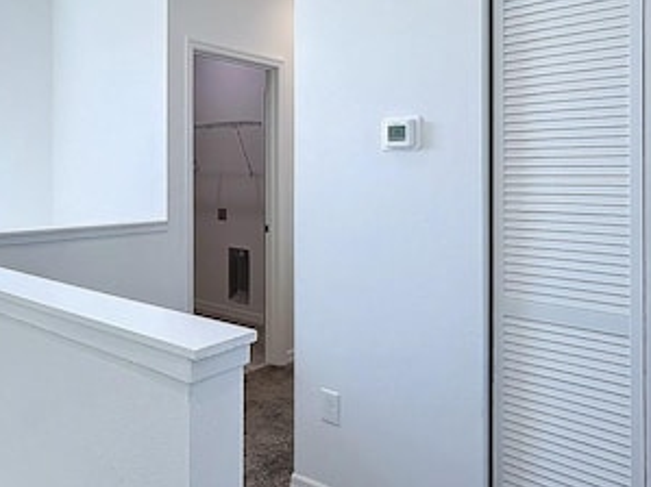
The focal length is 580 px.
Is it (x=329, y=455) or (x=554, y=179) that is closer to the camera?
(x=554, y=179)

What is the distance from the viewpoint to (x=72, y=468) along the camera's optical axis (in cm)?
104

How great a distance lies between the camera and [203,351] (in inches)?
31.7

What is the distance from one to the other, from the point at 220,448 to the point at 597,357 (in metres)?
1.37

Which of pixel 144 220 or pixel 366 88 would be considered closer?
pixel 366 88

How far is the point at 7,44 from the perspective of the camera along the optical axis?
3496 mm

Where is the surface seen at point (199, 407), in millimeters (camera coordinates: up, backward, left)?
(-228, -840, 187)

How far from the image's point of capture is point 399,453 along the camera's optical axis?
2.23m

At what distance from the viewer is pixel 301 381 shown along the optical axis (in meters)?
2.47

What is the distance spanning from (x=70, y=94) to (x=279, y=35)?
1506 mm

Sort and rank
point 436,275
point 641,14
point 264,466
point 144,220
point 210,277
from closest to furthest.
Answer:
1. point 641,14
2. point 436,275
3. point 264,466
4. point 144,220
5. point 210,277

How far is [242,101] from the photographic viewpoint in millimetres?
4991

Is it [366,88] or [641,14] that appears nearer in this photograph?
[641,14]

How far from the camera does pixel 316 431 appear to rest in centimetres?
244

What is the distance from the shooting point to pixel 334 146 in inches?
89.5

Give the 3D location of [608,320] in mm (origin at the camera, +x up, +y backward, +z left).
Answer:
(-198, -1876, -771)

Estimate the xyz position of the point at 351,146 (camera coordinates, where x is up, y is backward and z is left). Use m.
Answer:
(0.38, -2.23, -0.08)

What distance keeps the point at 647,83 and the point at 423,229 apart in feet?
2.49

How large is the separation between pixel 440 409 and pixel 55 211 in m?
2.99

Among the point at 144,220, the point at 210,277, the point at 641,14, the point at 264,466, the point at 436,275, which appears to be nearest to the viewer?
the point at 641,14

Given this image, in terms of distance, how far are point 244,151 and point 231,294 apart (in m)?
1.27

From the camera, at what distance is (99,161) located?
3570 mm

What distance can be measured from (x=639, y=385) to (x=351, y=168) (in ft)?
3.52
